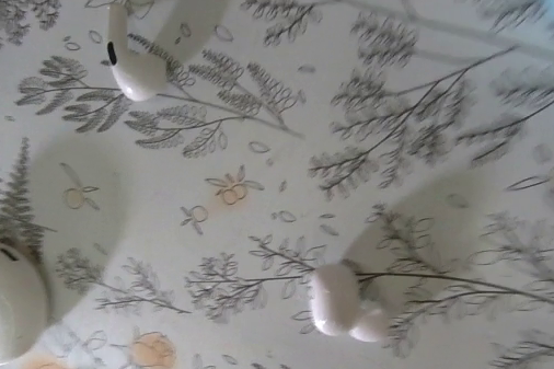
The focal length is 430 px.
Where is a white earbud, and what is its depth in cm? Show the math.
Position in the image: (140, 73)
Opposite edges: (108, 29), (156, 94)
Apparent span = sqrt((156 - 108)^2 + (94 - 29)^2) = 81 px
True span ≈ 2.5 cm
Depth = focal length * true span / apparent span = 430 * 2.5 / 81 = 13.3 cm
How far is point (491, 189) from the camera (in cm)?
11.8
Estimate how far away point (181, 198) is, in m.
0.147
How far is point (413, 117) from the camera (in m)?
0.121
